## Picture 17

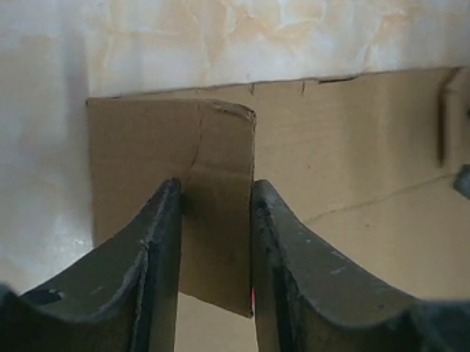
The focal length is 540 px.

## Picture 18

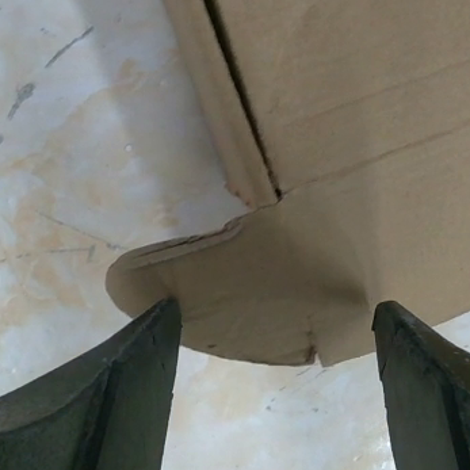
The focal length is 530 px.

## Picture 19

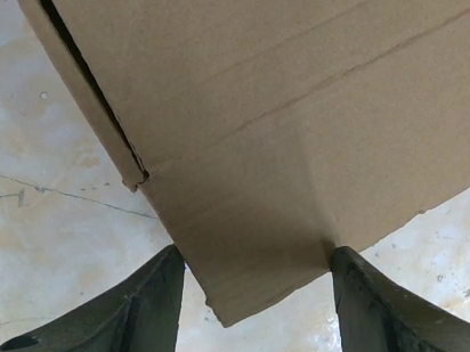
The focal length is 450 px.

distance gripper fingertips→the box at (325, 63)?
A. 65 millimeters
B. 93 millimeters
A
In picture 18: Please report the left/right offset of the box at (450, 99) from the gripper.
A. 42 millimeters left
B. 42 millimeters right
B
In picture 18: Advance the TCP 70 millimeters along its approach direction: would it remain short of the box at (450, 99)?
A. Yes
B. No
B
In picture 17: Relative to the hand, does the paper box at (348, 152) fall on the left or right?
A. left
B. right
B
